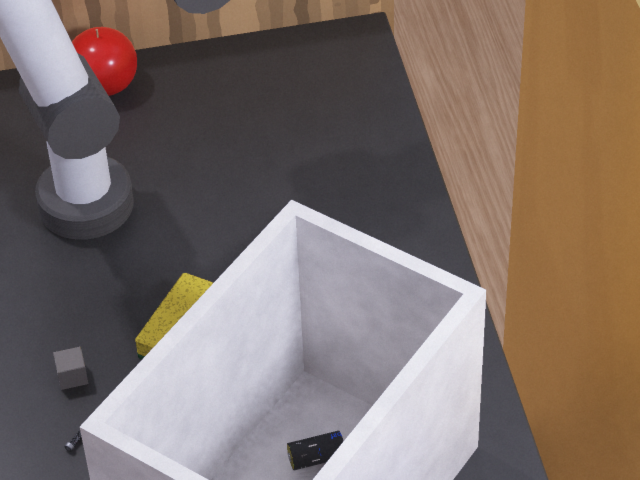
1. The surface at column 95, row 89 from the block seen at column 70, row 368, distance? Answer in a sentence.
From the surface at column 95, row 89 to the block seen at column 70, row 368 it is 0.9 feet.
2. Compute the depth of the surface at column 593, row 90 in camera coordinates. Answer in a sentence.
Relative to the camera, the surface at column 593, row 90 sits at a depth of 6.6 feet.
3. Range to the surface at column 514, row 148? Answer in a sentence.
The camera's distance to the surface at column 514, row 148 comes out to 10.7 feet.
